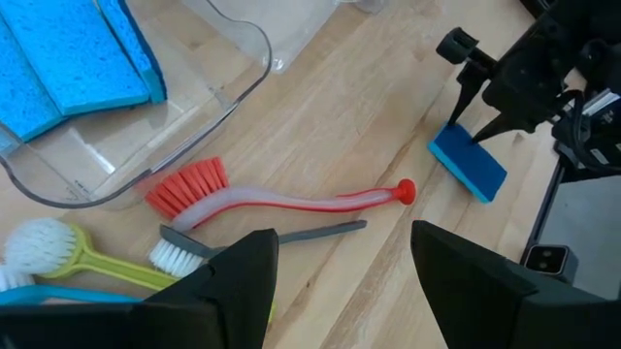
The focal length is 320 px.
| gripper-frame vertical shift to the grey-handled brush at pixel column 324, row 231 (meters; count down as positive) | 0.099 |
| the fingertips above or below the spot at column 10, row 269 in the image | above |
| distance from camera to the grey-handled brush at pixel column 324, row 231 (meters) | 0.308 |
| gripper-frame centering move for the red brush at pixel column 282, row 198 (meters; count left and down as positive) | [0.039, 0.063] |
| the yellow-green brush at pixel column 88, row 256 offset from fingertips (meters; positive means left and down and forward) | [0.172, 0.075, 0.095] |
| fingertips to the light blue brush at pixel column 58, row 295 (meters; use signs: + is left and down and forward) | [0.188, 0.096, 0.079] |
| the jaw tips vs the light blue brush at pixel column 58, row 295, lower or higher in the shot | higher |
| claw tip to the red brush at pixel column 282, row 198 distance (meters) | 0.189 |
